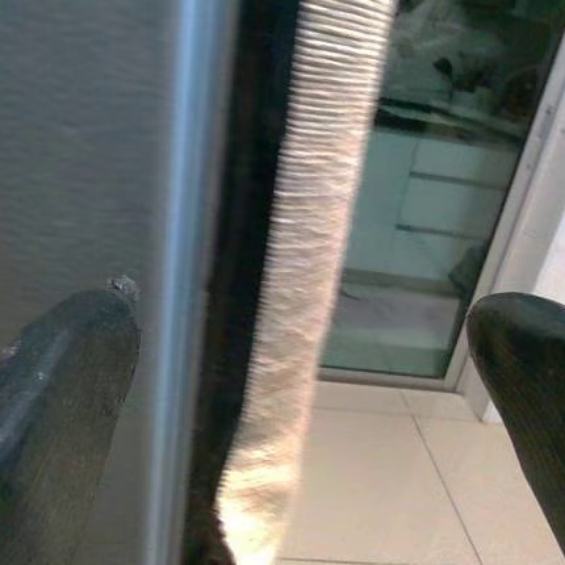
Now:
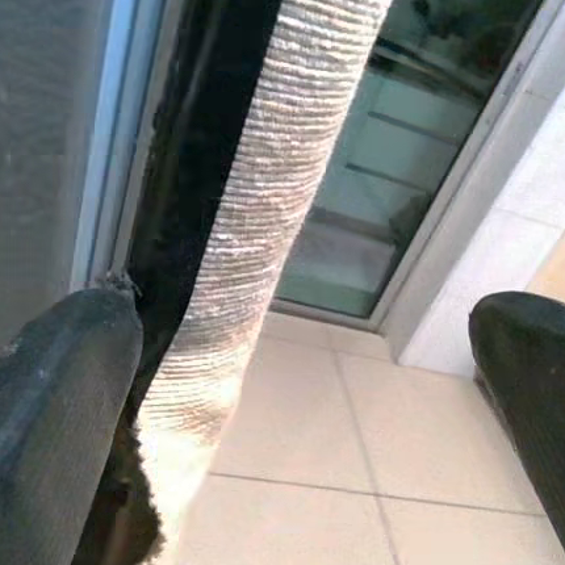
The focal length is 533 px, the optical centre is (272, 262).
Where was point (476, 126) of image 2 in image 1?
[518, 172]
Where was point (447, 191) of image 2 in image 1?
[501, 238]
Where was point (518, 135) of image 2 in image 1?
[562, 174]
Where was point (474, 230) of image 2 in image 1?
[537, 274]
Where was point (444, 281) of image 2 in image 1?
hidden
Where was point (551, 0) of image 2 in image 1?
out of view
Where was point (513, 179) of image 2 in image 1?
out of view
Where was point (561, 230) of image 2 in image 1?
out of view
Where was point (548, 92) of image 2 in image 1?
out of view
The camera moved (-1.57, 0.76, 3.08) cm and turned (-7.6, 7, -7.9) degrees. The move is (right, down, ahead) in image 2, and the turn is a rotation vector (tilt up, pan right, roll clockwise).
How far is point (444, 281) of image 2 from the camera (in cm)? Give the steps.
Match in image 1: hidden, so can't triangulate
Depth ≈ 121.9 cm
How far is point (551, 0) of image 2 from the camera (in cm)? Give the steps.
Match in image 1: out of view, so can't triangulate
Depth ≈ 98.7 cm
